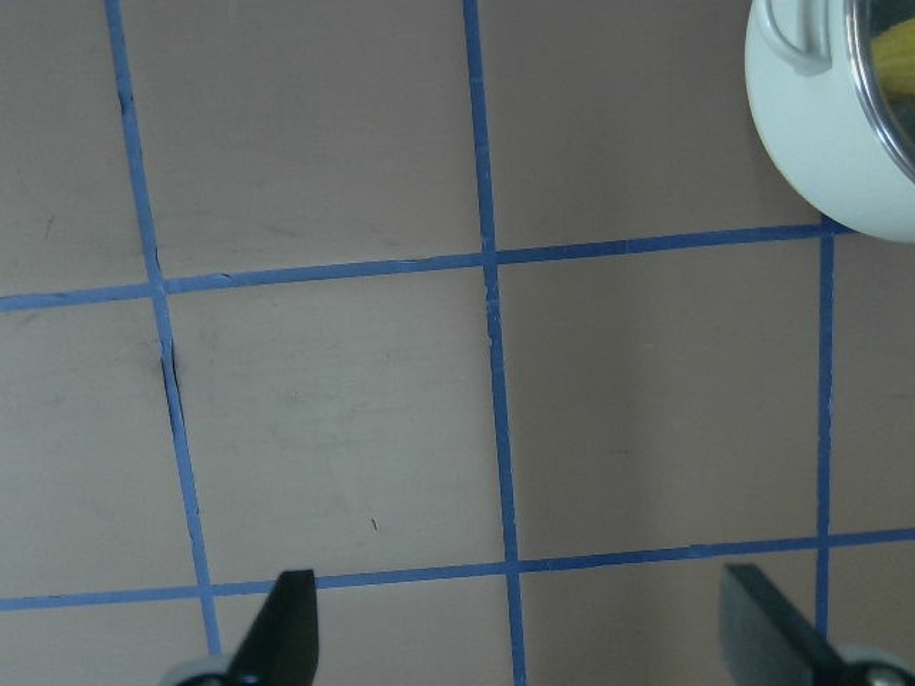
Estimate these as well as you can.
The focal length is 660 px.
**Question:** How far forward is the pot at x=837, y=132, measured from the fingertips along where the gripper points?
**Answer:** Ignoring sideways offset, the pot at x=837, y=132 is ahead of the fingertips along the tool axis by 212 mm.

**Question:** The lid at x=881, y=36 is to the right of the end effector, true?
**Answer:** Yep.

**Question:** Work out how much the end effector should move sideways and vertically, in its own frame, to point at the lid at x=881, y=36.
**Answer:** The alignment correction needed for the lid at x=881, y=36 in gripper coordinates is 235 mm to the right and 215 mm up.

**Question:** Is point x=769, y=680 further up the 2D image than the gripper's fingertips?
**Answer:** Nope.

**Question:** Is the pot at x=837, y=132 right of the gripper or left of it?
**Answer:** The side of the gripper that the pot at x=837, y=132 is on is the right.

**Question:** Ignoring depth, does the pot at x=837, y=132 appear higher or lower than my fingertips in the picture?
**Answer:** The pot at x=837, y=132 is higher in the picture.

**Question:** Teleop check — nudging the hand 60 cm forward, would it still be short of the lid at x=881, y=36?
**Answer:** Nope.

